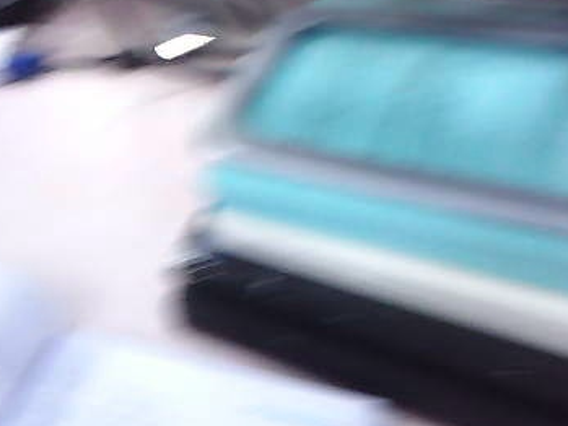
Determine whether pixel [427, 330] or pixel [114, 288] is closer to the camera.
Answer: pixel [427, 330]
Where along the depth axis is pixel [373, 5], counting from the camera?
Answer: around 18.0 inches
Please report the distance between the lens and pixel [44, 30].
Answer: around 27.1 inches
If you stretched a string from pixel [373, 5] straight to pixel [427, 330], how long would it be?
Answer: around 8.3 inches
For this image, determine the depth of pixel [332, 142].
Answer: around 15.0 inches
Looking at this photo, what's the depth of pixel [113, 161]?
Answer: around 21.6 inches
